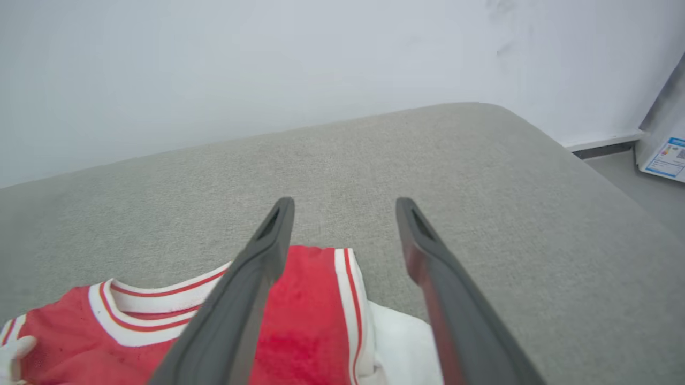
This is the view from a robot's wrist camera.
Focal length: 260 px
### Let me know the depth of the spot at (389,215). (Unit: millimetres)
254 mm.

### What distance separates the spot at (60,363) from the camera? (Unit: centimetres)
17.0 cm.

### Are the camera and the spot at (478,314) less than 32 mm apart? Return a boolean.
False

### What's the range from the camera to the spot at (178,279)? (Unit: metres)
0.227 m.

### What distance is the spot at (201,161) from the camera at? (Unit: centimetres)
37.9 cm.

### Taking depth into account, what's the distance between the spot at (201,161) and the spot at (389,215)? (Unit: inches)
11.3 in.

